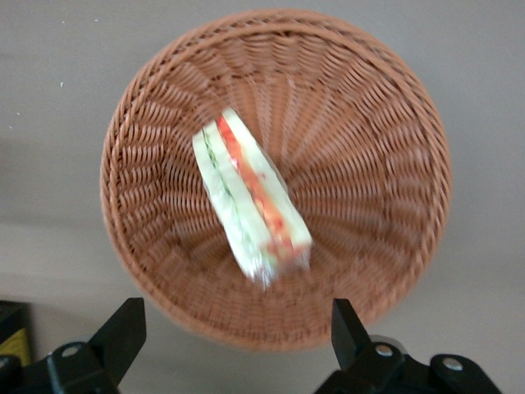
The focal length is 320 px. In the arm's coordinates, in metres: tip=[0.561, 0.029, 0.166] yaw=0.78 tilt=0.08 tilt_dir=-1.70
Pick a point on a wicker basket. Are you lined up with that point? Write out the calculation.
Wicker basket: at (347, 123)
Spot straight below the gripper: (248, 274)
Offset right in the image ≈ 0.080 m
Offset up in the image ≈ 0.092 m
Image right, in the arm's axes = (cos(yaw), sin(yaw)) = (cos(0.78), sin(0.78)) = (0.711, 0.703)
Image up, in the arm's axes = (-sin(yaw), cos(yaw)) = (-0.703, 0.711)
Move = offset right × image right + offset up × image up = 0.080 × (0.711, 0.703) + 0.092 × (-0.703, 0.711) = (-0.008, 0.122) m
Goal = tip + move = (0.561, 0.029) + (-0.008, 0.122) = (0.553, 0.151) m
Distance to move = √((-0.008)² + 0.122²) = 0.122 m
Lined up (within 0.02 m)? 0.122 ≥ 0.02, so no
